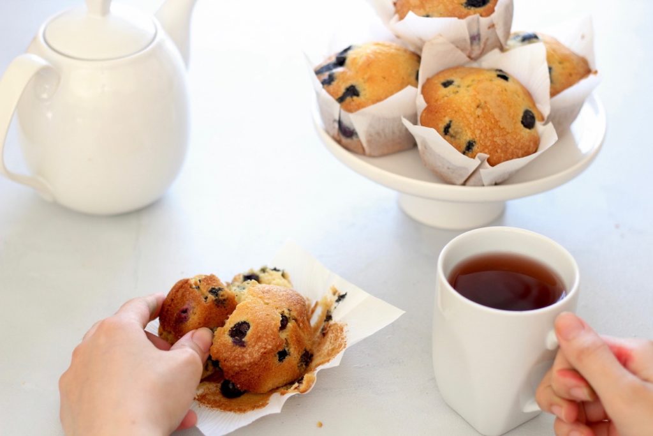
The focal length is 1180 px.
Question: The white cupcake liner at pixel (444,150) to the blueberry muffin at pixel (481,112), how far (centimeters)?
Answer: It's about 3.6 cm.

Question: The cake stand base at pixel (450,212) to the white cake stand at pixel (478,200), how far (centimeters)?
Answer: It's about 6.8 cm.

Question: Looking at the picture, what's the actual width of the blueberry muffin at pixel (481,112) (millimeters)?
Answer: Around 83 mm across.

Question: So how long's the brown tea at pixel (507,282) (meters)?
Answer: It measures roughly 0.067 m.

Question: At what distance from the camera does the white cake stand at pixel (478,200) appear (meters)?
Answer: 0.773 m or so.

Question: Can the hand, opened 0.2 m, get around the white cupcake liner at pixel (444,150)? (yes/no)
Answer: Yes.

